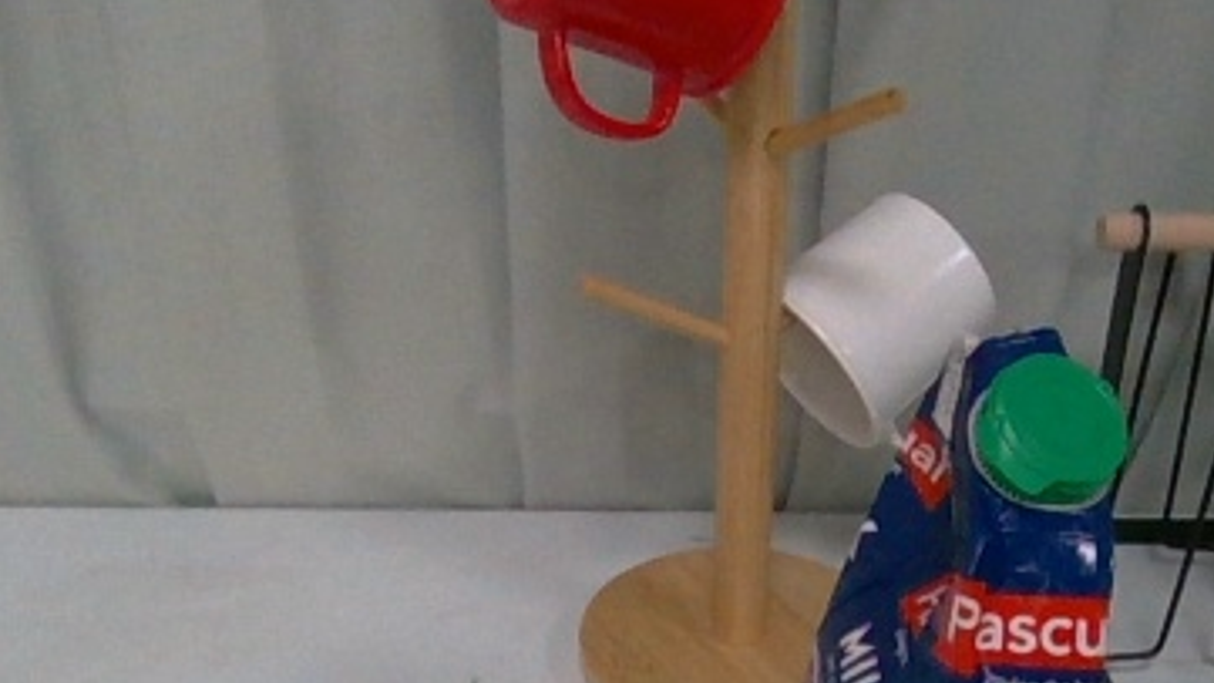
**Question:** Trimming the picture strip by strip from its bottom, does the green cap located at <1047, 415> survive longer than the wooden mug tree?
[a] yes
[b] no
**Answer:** a

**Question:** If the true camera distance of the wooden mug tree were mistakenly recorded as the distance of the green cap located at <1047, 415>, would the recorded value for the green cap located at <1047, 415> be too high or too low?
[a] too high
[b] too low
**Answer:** a

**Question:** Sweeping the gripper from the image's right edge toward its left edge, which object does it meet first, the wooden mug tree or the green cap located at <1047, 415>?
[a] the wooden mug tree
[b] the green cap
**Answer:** b

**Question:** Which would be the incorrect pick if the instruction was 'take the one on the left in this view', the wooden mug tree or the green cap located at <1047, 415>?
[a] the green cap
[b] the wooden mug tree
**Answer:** a

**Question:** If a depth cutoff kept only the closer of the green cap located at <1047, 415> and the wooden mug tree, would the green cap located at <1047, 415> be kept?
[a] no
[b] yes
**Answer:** b

